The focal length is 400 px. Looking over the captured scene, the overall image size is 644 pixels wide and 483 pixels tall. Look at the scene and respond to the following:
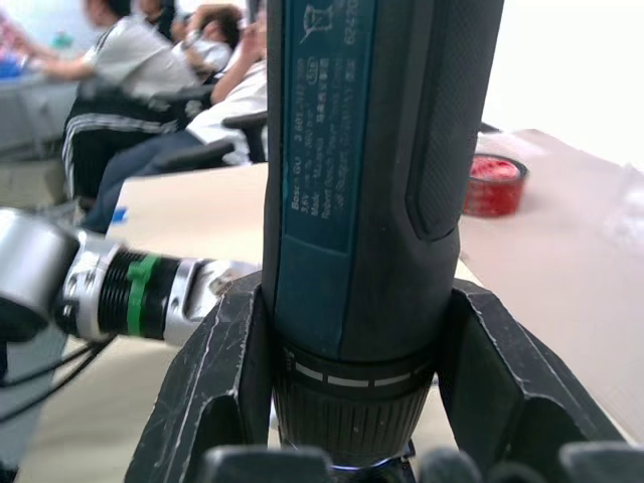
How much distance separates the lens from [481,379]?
0.217 feet

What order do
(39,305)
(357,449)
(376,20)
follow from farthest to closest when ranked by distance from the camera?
(39,305), (357,449), (376,20)

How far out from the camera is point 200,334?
0.223 feet

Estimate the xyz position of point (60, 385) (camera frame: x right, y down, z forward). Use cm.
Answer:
(-18.8, 10.6, 27.6)

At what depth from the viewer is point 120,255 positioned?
26.1 centimetres

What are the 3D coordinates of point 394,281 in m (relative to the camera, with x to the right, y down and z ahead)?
(0.011, 0.007, 0.064)

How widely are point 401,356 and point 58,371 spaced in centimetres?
31.6

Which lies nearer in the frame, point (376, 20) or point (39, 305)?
point (376, 20)

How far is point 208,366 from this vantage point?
6.1 cm

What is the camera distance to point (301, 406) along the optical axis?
8.1 centimetres

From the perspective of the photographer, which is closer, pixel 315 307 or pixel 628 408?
pixel 315 307

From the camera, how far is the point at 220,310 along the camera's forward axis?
73 millimetres

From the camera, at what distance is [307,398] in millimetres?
79

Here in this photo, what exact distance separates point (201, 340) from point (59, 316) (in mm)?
224

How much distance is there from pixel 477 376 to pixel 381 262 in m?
0.027

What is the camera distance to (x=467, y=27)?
0.180 ft

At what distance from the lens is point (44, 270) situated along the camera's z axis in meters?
0.229

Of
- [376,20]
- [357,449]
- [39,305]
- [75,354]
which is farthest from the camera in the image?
[75,354]

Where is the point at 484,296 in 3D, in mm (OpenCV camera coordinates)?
(31, 11, 76)

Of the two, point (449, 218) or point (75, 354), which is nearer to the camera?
point (449, 218)
